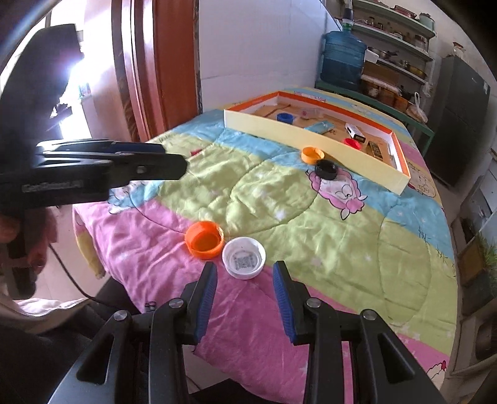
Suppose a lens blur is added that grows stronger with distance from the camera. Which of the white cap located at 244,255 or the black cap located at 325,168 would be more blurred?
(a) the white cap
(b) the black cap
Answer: b
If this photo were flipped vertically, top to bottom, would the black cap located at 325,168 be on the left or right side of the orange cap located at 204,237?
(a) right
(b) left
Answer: a
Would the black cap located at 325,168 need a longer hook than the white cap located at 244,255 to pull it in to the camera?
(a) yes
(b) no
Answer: a
